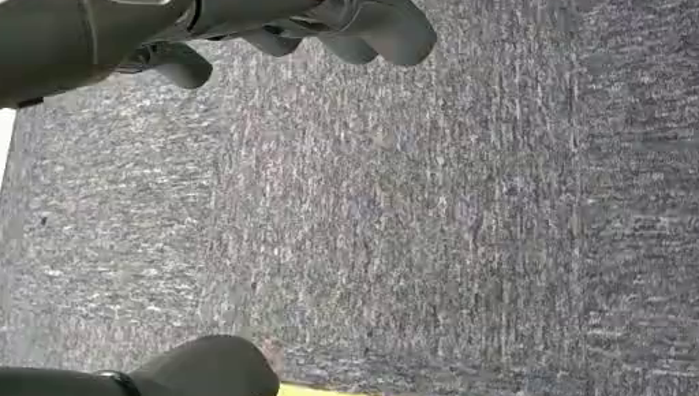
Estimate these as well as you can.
What's the camera depth reading for point 639,251? Reply in plain English.
=> The depth is 21.6 inches.
Point 262,193 is it farther from camera than point 448,191? (yes/no)
=> yes
Let me know the depth of point 160,253. Reply in plain English.
=> About 33.0 inches.
point 396,189 further than 40 inches from cam
(yes/no)
=> no
From where this photo was taken, how far away is point 322,362? Reply in plain English.
=> The depth is 26.8 inches.
how far between point 639,251 and point 262,193
Reply in plain English.
=> Around 17.1 inches.
From where this photo was taken, how far away is point 317,235? Reply in plain English.
=> Approximately 28.1 inches.
